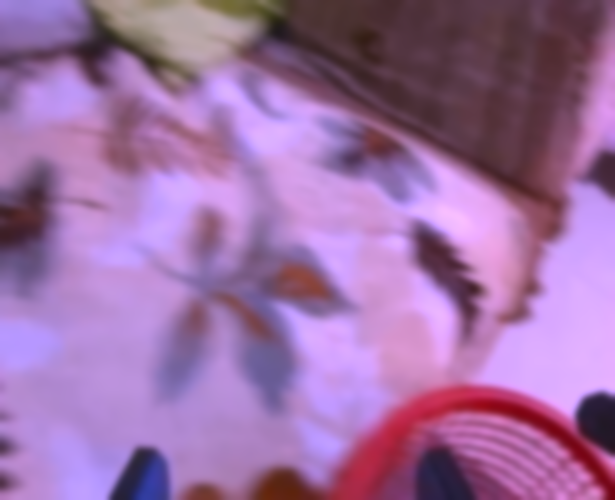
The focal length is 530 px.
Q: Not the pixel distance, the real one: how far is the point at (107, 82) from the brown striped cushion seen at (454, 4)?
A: 15.2 inches
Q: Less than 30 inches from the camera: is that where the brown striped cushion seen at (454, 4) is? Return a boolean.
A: true
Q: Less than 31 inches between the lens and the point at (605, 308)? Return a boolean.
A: false
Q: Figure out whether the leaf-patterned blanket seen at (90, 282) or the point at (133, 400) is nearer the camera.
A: the point at (133, 400)
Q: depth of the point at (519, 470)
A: 13.0 inches
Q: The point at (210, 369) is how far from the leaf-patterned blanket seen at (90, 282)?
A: 3.9 inches
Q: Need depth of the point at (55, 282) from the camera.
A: 12.2 inches
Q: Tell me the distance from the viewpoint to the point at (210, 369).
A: 11.4 inches
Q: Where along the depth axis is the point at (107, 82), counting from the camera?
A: 20.8 inches
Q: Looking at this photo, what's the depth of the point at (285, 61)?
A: 26.6 inches
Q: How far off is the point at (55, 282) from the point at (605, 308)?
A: 49.2 inches
